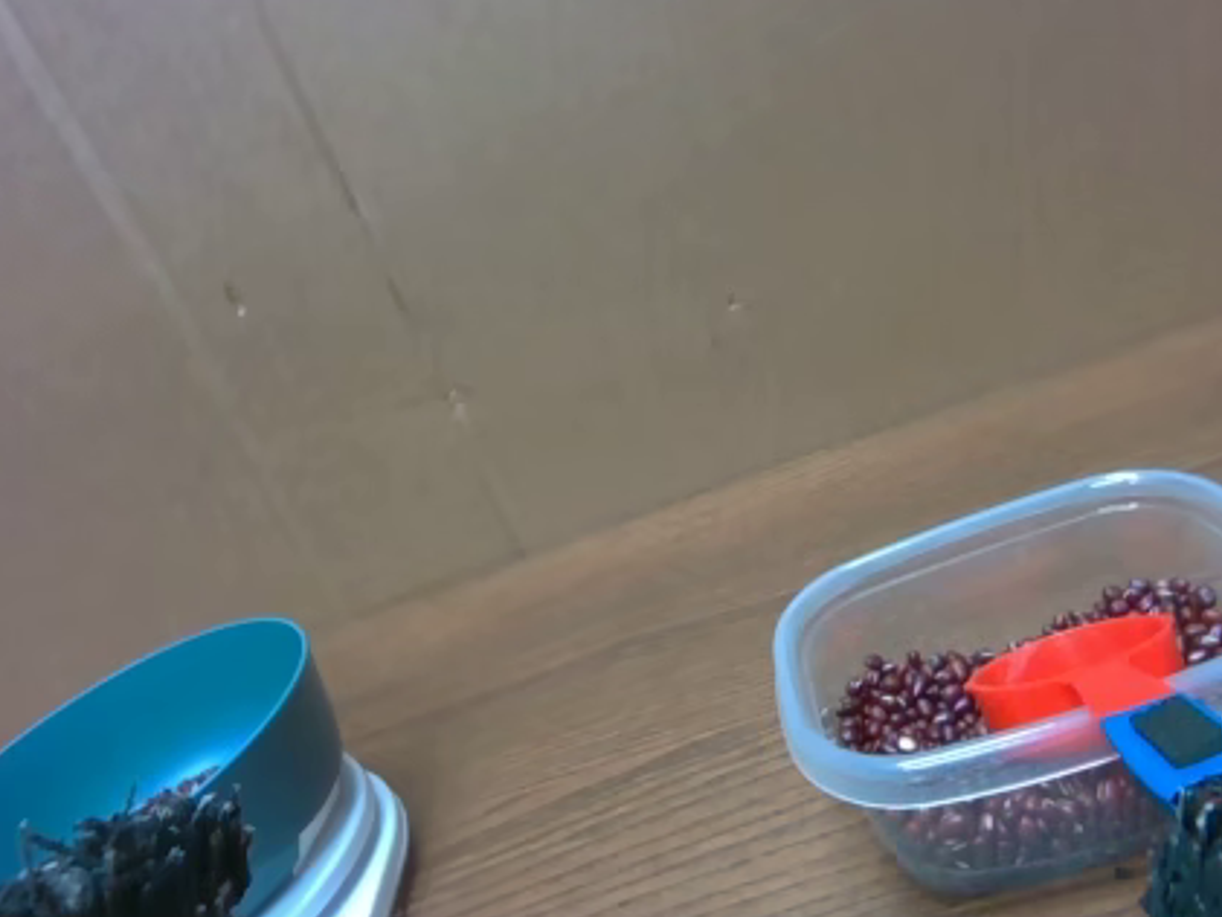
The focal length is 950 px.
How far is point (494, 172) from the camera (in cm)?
55.3
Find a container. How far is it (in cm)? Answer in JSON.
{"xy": [1005, 811], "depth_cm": 25.7}
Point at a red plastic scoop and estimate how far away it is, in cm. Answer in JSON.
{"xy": [1037, 686], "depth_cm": 27.7}
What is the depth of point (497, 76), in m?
0.531
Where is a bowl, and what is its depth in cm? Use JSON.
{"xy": [219, 706], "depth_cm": 44.1}
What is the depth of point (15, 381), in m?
0.601
